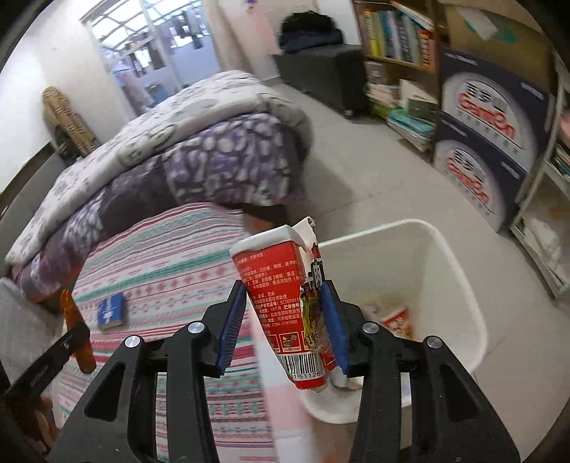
The 3D distance between the point at column 411, row 145 and the point at column 244, row 384 comes to 100.5 cm.
The estimated depth of the point at column 194, row 204 from the camera is 45.5 cm.
Of the point at column 244, row 384 and the point at column 411, row 145, the camera is farther from the point at column 411, row 145.
Looking through the camera, the point at column 393, row 125 is about 76.5 cm away.
The camera's distance to the point at column 377, row 193 comes out to 67.6 cm.
